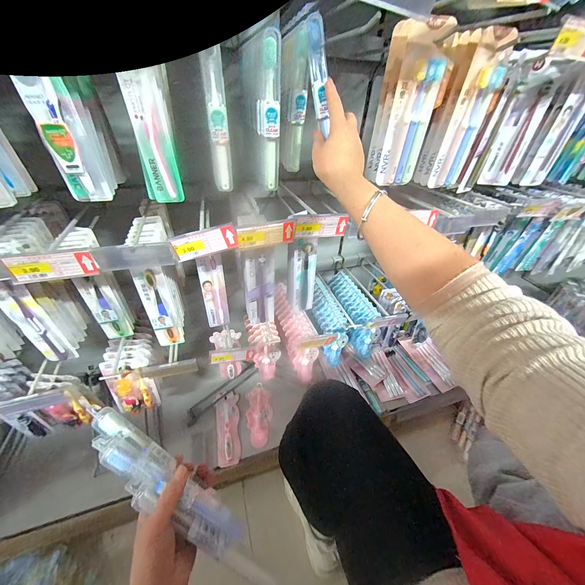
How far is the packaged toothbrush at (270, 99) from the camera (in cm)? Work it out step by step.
Edges: (271, 26), (268, 191)
Physical span across the line of sight: about 24.0 cm
Apparent span = sqrt((271 - 268)^2 + (191 - 26)^2) = 165 px
Focal length: about 260 px
Distance from the camera = focal length * physical span / apparent span = 260 * 24.0 / 165 = 37.8 cm
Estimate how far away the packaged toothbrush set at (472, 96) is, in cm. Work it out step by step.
Edges: (500, 25), (439, 186)
Physical span across the line of sight: about 30.7 cm
Apparent span = sqrt((500 - 439)^2 + (186 - 25)^2) = 172 px
Distance from the camera = focal length * physical span / apparent span = 260 * 30.7 / 172 = 46.4 cm
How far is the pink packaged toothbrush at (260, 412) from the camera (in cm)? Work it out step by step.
Edges: (259, 383), (259, 449)
Physical span across the line of sight: about 19.8 cm
Apparent span = 449 - 383 = 66 px
Distance from the camera = focal length * physical span / apparent span = 260 * 19.8 / 66 = 78.0 cm
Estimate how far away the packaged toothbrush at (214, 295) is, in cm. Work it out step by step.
Edges: (207, 256), (220, 327)
Physical span across the line of sight: about 15.0 cm
Apparent span = sqrt((220 - 207)^2 + (327 - 256)^2) = 72 px
Distance from the camera = focal length * physical span / apparent span = 260 * 15.0 / 72 = 54.2 cm
